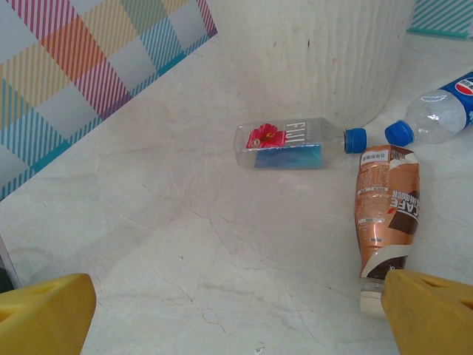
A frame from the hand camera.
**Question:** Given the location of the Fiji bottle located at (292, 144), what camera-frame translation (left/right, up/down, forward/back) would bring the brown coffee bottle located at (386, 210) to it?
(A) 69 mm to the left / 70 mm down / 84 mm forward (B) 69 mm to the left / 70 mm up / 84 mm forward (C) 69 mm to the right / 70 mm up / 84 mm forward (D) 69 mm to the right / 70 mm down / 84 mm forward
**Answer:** B

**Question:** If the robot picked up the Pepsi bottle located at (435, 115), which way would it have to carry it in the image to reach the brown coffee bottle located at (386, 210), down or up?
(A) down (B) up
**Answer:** A

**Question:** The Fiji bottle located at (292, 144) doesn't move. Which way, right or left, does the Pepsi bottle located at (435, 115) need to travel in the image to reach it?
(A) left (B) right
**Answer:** A

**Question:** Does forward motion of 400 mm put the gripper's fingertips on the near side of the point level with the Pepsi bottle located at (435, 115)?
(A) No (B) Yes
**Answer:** A

